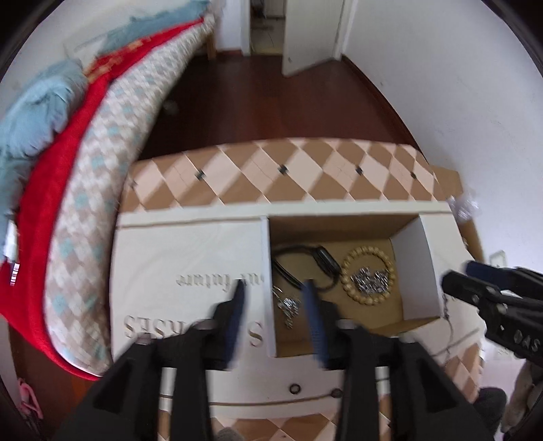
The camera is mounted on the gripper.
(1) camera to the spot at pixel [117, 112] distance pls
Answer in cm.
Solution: 33.9 centimeters.
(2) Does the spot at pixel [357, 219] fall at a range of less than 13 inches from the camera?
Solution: Yep.
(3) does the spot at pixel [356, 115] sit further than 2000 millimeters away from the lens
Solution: Nope.
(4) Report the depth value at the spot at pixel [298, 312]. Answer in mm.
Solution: 216 millimeters.
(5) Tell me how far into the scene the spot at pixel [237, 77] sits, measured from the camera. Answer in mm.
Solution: 1182 millimeters.
